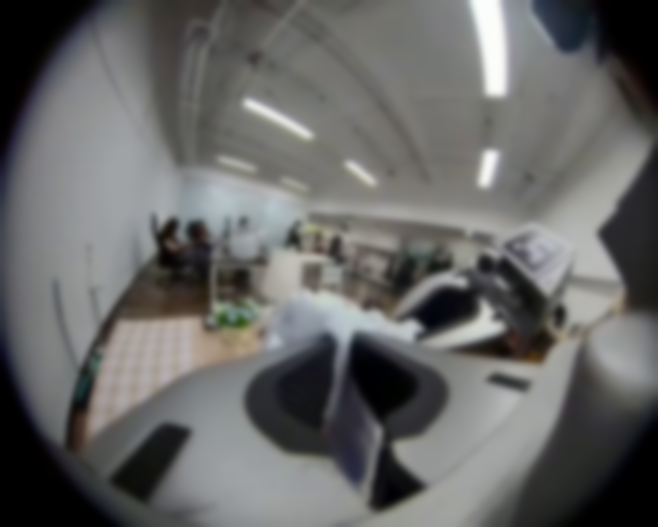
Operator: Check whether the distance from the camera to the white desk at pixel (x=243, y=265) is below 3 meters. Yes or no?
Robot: Yes.
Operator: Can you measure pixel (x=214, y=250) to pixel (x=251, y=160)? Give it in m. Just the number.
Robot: 4.41
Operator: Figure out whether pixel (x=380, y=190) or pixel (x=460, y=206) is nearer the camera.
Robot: pixel (x=460, y=206)
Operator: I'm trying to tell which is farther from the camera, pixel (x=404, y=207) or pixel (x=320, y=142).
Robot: pixel (x=404, y=207)
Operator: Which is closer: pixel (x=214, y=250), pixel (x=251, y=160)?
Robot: pixel (x=214, y=250)
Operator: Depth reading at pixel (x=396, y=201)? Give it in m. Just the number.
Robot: 4.46
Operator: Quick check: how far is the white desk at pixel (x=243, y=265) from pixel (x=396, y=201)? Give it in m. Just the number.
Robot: 4.39
